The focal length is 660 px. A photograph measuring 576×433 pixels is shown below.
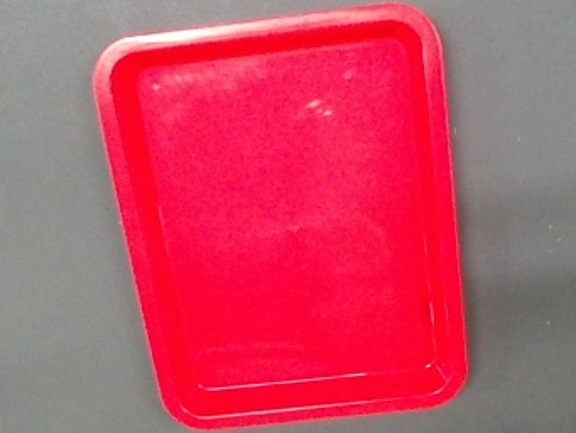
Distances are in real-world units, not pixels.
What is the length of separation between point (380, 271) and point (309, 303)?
6.8 centimetres

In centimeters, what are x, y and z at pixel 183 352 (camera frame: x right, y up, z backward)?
(-9.1, -12.0, -58.7)

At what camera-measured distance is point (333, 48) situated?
51.5 cm

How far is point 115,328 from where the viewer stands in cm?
59.6

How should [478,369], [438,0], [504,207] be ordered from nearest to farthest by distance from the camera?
[438,0] → [504,207] → [478,369]

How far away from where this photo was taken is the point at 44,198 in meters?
0.573

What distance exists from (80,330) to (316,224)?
0.767 ft

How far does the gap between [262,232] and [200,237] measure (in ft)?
0.175

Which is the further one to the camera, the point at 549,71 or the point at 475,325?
the point at 475,325

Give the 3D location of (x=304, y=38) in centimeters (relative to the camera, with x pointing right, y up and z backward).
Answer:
(1.4, 13.7, -50.7)

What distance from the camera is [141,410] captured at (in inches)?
24.14

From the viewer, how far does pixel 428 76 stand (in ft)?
1.611

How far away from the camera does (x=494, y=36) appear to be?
501 millimetres

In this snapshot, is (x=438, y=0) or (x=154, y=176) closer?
(x=438, y=0)

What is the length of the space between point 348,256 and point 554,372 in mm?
215

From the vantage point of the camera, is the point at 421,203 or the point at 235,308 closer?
the point at 421,203

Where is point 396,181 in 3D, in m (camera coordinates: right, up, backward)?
(0.089, 0.028, -0.535)

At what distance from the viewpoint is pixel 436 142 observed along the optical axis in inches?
19.85

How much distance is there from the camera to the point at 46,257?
1.923ft

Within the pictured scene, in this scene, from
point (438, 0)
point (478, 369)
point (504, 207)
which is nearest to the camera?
point (438, 0)

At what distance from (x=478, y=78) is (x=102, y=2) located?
30.1 centimetres

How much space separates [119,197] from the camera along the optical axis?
0.540m

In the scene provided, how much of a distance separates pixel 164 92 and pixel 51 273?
18.9cm
